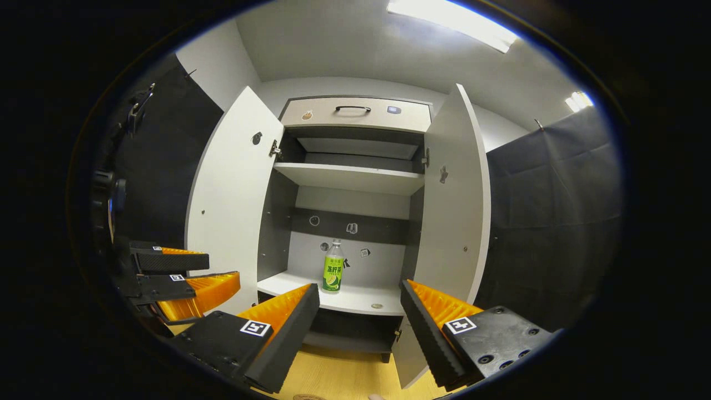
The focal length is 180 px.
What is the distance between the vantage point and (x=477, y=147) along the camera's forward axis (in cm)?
20.8

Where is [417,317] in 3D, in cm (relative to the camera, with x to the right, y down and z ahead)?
(4.1, 8.7, 8.8)

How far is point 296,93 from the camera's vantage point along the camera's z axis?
5.175 ft

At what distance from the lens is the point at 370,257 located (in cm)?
68.3

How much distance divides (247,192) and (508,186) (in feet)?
4.384

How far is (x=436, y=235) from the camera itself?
33.5 cm

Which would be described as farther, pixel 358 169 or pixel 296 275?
pixel 296 275

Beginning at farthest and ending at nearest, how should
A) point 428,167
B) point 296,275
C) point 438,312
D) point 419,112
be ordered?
point 296,275 → point 419,112 → point 428,167 → point 438,312

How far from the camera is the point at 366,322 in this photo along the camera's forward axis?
63.2 centimetres

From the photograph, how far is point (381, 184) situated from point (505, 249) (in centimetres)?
91.6

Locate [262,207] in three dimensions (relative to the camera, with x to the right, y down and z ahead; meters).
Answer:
(-0.280, 0.023, 0.485)

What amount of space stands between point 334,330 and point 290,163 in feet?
2.441

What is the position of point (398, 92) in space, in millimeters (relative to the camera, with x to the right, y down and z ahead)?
(478, -1357, 1604)

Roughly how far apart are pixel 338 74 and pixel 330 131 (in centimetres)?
177.7

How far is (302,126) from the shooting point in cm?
52.9

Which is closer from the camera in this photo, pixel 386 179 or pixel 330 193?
pixel 386 179

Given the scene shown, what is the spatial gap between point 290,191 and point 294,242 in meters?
0.250

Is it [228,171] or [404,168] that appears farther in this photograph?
[404,168]

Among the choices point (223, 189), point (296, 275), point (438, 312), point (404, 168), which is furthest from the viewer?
point (404, 168)

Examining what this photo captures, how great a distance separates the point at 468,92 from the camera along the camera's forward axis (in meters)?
1.523

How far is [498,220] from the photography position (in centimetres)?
85.7

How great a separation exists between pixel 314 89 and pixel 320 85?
90 mm

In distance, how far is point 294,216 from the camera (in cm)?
73.2
